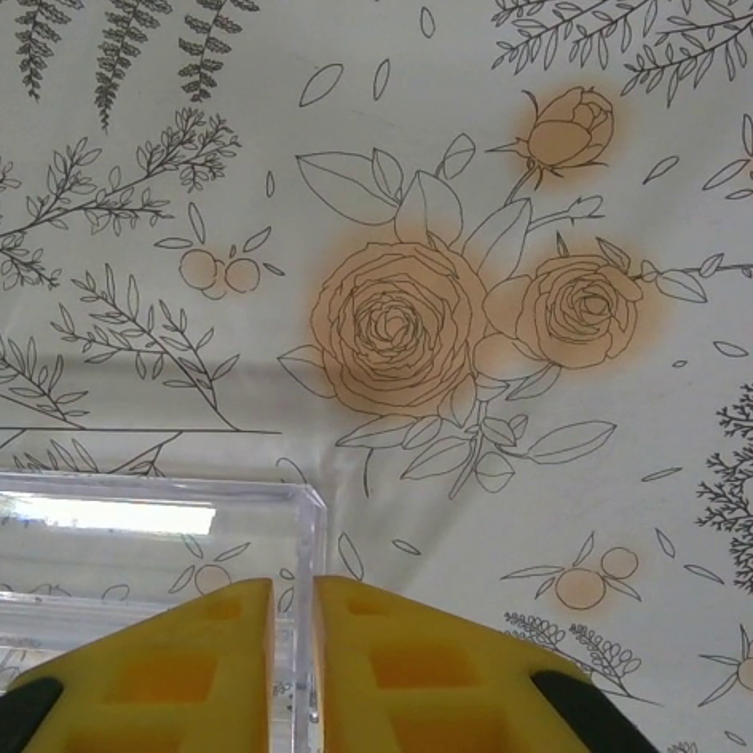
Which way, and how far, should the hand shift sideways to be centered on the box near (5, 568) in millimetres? The lateral move that lines the hand up with the box near (5, 568) is 73 mm to the left.
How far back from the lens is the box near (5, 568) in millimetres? The distance between the lens and the box near (5, 568) is 160 mm.
